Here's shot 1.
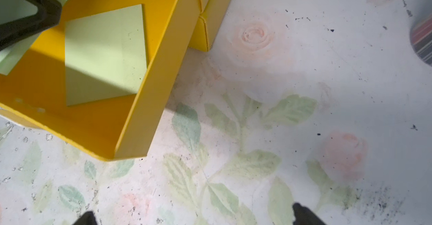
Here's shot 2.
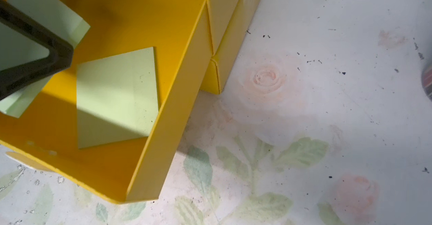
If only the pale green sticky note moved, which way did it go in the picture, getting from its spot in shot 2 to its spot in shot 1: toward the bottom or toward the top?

toward the top

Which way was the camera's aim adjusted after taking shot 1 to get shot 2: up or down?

up

